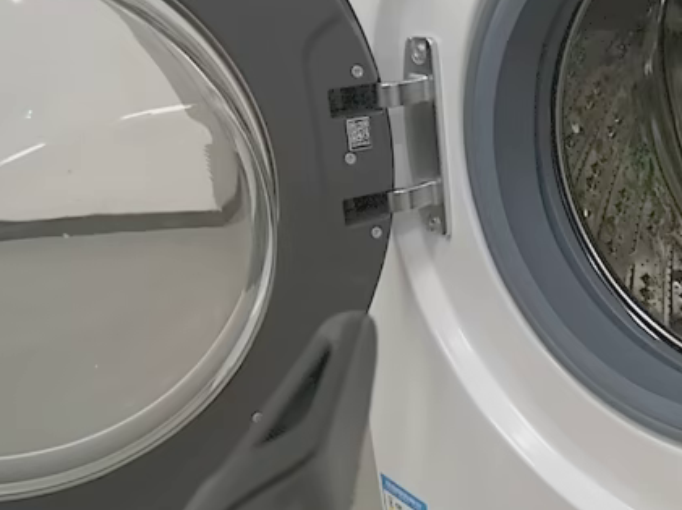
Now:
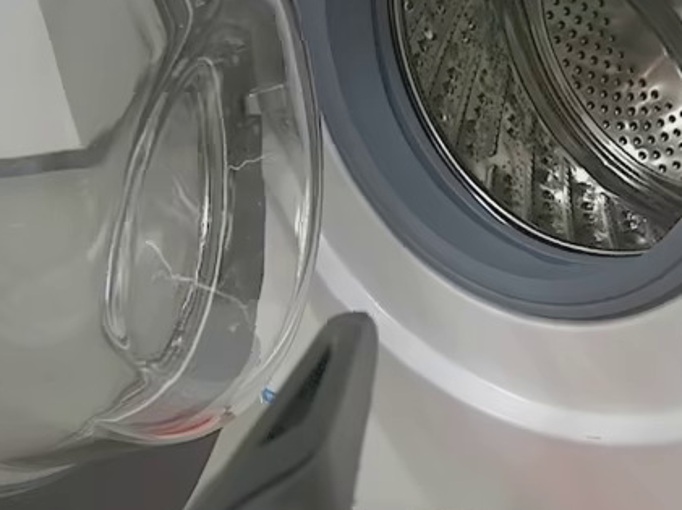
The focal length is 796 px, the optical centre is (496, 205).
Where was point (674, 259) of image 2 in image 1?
out of view
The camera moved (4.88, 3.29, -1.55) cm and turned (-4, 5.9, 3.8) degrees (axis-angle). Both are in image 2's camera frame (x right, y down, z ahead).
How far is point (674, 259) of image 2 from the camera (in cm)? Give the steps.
In image 1: out of view, so can't triangulate
Depth by eye ≈ 42.1 cm
